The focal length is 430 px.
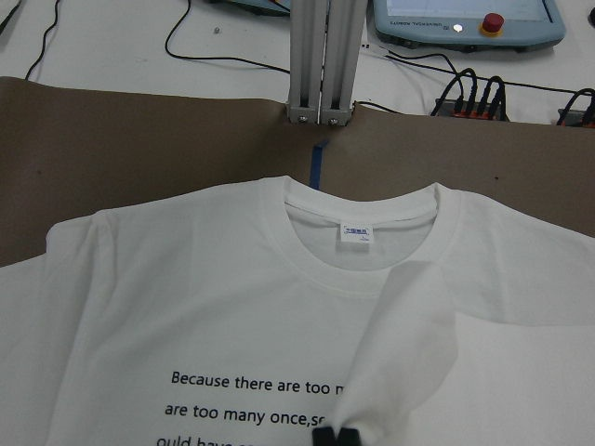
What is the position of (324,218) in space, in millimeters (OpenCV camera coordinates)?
(25, -3, 412)

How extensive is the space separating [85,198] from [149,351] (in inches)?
6.75

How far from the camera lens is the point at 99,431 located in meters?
0.32

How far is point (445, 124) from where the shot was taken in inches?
18.76

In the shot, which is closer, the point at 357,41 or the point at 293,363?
the point at 293,363

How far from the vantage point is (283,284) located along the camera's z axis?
1.247 feet

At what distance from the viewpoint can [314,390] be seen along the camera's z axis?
33.7 centimetres

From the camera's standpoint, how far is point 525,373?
346mm

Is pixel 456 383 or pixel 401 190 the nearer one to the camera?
pixel 456 383

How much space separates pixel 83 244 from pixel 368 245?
26.2 cm

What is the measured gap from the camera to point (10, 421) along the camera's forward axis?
0.32 m

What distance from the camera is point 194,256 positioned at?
0.39 metres

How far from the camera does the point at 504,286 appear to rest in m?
0.38

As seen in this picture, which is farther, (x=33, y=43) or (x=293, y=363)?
(x=33, y=43)

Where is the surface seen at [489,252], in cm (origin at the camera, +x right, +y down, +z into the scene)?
(17.8, 2.9, 40.0)

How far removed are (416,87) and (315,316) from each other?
43.3 centimetres

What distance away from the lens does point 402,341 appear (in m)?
0.21

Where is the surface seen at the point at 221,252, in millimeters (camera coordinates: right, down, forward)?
(-71, 28, 394)

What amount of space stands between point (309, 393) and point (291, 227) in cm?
14.9

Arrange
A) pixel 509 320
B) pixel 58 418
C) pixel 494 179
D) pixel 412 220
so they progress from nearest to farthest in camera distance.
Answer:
pixel 58 418
pixel 509 320
pixel 412 220
pixel 494 179

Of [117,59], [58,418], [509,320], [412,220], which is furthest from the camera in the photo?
[117,59]

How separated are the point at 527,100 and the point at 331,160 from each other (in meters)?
0.38

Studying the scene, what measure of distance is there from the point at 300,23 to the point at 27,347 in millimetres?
351
